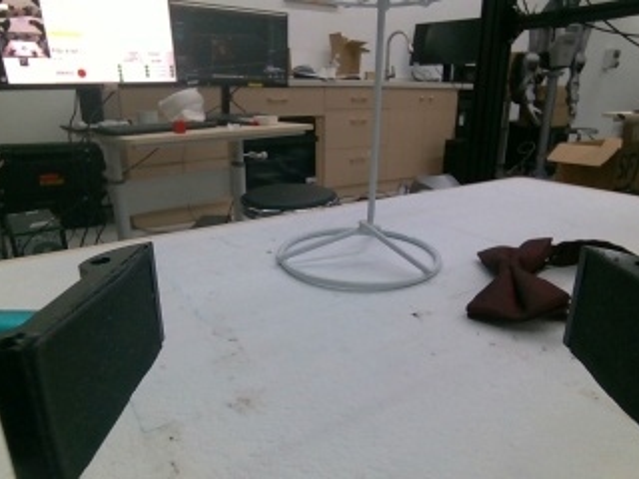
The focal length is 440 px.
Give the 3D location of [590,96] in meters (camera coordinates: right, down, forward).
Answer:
(2.576, -1.360, 4.094)

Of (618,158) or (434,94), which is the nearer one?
(618,158)

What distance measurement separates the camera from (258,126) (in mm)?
1710

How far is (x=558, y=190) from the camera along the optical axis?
623 millimetres

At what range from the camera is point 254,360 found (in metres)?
0.23

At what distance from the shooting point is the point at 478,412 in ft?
0.64

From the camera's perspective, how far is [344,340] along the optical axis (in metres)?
0.25

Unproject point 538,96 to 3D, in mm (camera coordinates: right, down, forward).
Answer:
(1727, -1128, 3404)

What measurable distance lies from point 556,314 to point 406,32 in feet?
12.23

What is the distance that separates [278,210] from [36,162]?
1.76 m

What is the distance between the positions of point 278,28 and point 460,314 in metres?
1.96

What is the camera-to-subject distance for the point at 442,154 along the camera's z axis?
3.61 m

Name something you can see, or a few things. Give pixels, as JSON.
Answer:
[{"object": "bow tie", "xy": [522, 282]}]

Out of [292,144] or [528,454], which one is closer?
[528,454]

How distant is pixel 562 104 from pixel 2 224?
12.594 ft

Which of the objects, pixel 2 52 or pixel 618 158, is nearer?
pixel 2 52

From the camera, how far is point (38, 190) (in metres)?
2.36

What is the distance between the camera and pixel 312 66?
3.11 meters
